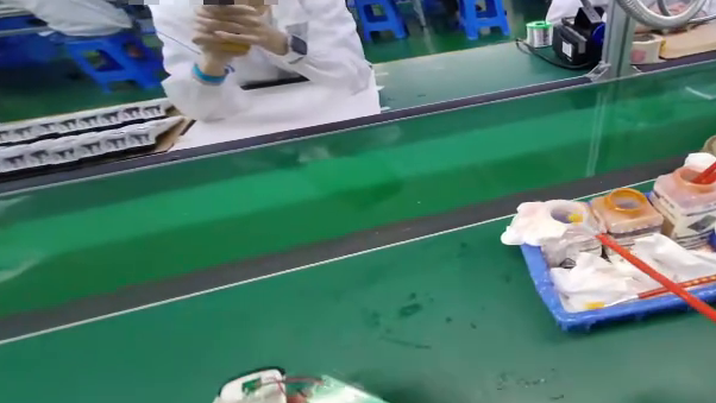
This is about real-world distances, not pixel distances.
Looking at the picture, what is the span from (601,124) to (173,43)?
0.917 meters

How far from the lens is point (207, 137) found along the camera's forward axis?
836mm

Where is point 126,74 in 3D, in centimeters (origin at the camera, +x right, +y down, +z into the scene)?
(-194.3, -153.4, 397.2)

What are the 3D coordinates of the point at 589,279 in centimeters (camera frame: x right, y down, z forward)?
(20.2, 9.9, 30.8)

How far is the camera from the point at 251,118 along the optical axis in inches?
34.34

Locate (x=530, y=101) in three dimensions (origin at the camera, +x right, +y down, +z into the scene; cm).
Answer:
(40.9, -32.4, 81.9)

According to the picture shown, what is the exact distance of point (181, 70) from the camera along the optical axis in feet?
2.658

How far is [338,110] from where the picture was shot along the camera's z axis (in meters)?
0.769

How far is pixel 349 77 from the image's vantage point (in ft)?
2.553

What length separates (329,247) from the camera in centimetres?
51.2

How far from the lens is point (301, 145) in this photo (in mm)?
963

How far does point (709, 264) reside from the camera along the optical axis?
0.262 m

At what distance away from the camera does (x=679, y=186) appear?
0.254 metres
